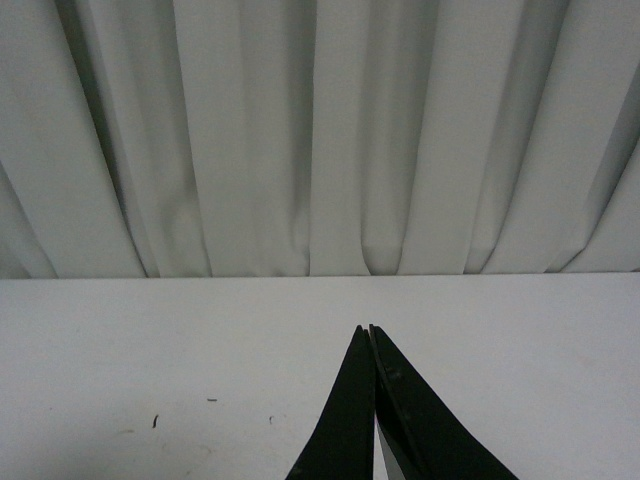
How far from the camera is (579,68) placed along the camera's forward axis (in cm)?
41.1

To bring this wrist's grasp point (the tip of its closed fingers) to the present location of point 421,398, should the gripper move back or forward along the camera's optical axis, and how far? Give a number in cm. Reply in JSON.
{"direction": "back", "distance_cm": 2.9}

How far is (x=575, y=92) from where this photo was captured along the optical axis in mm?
425

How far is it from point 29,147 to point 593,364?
2.333 ft

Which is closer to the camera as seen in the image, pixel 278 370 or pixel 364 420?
pixel 364 420

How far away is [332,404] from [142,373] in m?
0.443

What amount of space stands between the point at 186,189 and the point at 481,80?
1.227 ft

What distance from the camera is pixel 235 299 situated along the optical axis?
562mm

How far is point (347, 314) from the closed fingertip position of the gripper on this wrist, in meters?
0.438

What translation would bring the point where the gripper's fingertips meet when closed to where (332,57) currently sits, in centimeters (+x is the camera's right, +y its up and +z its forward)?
(0.4, 21.3, 30.2)

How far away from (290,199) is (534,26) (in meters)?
0.331

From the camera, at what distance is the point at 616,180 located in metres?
0.510

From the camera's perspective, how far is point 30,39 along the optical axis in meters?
0.407

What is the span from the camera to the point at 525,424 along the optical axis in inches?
15.19

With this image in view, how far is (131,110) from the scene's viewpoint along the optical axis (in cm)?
44.2

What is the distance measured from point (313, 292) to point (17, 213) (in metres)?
0.427

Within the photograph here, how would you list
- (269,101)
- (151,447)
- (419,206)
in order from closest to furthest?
(151,447) < (269,101) < (419,206)

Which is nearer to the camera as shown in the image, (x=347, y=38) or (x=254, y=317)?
(x=347, y=38)

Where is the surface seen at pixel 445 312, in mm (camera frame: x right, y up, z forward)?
(168, -91, 534)

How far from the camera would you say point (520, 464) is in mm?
351

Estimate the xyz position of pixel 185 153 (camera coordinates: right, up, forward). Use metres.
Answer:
(-0.166, 0.113, 0.490)

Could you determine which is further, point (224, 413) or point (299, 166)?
point (299, 166)

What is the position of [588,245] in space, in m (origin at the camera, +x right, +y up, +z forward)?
(0.386, -0.001, 0.568)

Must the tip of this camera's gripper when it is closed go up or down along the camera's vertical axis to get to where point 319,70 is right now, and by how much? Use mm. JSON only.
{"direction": "up", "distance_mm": 203}

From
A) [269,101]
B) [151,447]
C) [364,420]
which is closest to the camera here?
[364,420]

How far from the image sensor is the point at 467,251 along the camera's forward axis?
0.567 meters
